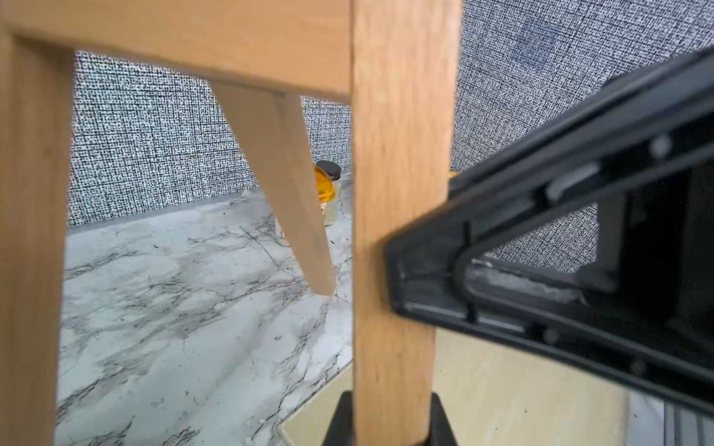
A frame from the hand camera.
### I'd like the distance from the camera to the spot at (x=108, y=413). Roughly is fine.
It's roughly 28 centimetres from the lens.

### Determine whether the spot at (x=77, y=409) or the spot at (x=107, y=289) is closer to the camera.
The spot at (x=77, y=409) is closer.

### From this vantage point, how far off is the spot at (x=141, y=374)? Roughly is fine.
About 31 centimetres from the camera.

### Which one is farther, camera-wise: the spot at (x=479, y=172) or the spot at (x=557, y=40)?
Probably the spot at (x=557, y=40).

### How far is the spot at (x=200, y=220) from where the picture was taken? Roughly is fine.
The camera is 49 centimetres from the spot at (x=200, y=220).

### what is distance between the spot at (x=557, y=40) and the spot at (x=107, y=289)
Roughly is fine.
Just about 75 centimetres.

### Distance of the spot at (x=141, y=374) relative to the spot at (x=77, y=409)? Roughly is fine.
They're about 5 centimetres apart.

